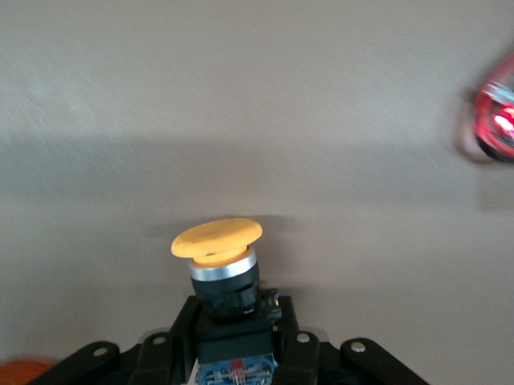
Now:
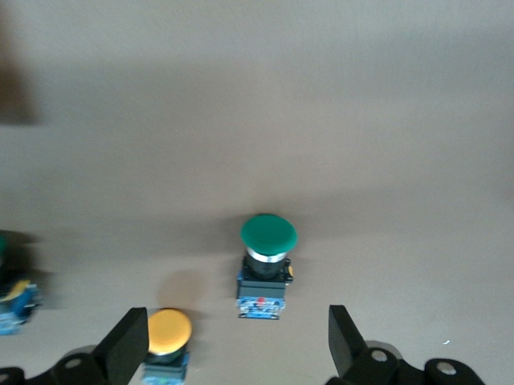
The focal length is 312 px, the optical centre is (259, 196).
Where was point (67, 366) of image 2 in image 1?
on the gripper
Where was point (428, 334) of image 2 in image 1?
out of view
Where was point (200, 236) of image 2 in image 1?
out of view
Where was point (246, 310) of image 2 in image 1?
out of view
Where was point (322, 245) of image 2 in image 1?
out of view
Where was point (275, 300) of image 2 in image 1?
moved
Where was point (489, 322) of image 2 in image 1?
out of view
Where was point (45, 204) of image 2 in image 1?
out of view
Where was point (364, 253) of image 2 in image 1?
out of view
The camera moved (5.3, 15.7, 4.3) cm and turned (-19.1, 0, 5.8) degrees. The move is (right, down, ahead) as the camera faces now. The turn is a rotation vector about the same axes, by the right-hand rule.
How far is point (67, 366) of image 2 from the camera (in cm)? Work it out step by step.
In image 1: it moves with the camera, so can't triangulate
Depth by eye ≈ 10.1 cm
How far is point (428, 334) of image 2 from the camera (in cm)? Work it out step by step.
In image 1: out of view, so can't triangulate
Depth by eye ≈ 29.6 cm
